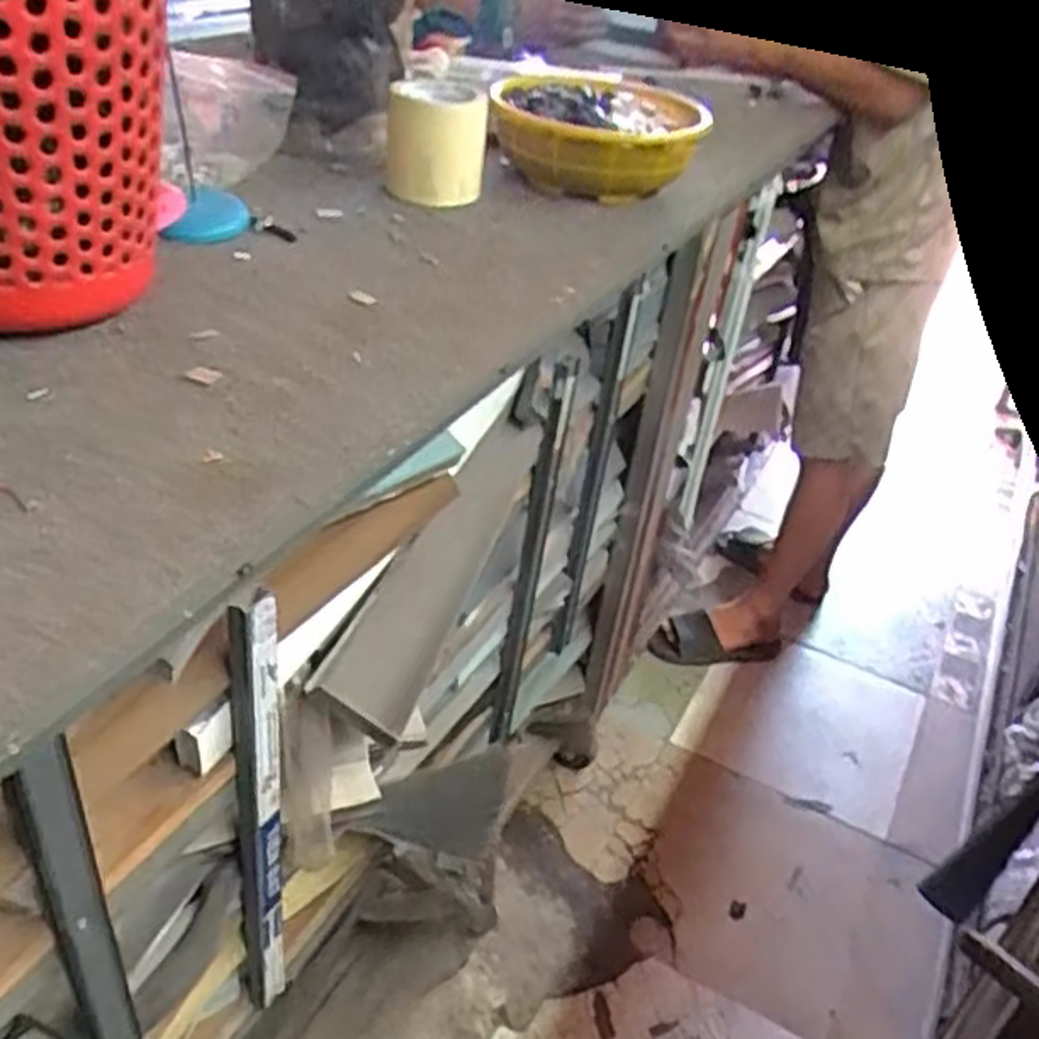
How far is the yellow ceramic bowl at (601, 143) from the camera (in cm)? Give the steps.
Edges: (488, 92), (711, 130)
Physical span ≈ 23.5 cm
Apparent span = √((711 - 488)² + (130 - 92)²) = 226 px
Focal length ≈ 1000 px
Depth = focal length · physical span / apparent span = 1000 · 23.5 / 226 = 104.0 cm
